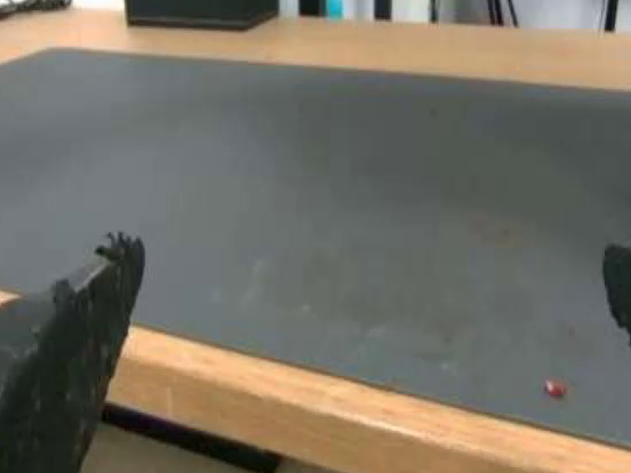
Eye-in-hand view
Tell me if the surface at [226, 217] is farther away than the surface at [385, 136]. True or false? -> false
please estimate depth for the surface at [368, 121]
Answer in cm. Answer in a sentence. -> In camera coordinates, the surface at [368, 121] has a depth of 48 cm.
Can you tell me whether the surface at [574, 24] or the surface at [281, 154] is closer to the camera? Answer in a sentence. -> Of the surface at [574, 24] and the surface at [281, 154], nearest the camera position is the surface at [281, 154].
